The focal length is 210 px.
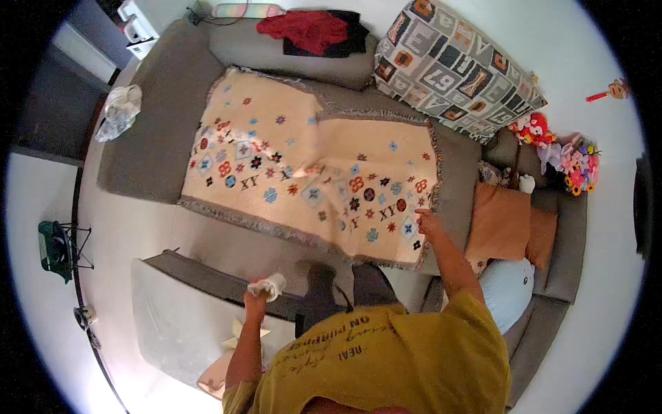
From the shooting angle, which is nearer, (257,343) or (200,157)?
(257,343)

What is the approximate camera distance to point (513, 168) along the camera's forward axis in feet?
3.05

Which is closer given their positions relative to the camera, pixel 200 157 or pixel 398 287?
pixel 200 157

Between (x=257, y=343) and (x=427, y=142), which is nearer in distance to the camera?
(x=257, y=343)

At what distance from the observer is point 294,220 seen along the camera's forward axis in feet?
2.77

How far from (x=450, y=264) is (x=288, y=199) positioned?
621 mm

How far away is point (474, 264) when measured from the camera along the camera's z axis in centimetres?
96.1

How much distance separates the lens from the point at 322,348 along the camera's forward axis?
0.27m

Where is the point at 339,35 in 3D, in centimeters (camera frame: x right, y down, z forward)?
(4.9, -75.1, 70.3)

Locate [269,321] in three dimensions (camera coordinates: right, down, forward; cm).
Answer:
(-24.8, 47.8, 77.2)

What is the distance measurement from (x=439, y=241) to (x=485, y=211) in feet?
2.39

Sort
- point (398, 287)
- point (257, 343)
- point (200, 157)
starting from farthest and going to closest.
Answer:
point (398, 287)
point (200, 157)
point (257, 343)

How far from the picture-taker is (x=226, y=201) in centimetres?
83.2

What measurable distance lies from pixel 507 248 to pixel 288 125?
1.33m

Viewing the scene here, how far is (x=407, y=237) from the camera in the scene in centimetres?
89.0

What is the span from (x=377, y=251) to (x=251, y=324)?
23.64 inches

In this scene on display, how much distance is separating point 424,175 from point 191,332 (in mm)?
1284

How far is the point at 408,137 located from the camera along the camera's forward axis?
88.0cm

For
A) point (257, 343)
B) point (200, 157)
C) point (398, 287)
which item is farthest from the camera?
point (398, 287)

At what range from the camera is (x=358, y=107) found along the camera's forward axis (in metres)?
0.87

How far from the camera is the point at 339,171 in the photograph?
2.554 feet

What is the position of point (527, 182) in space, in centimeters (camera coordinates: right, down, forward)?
(126.5, -15.8, 89.0)

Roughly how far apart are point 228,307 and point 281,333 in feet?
0.78
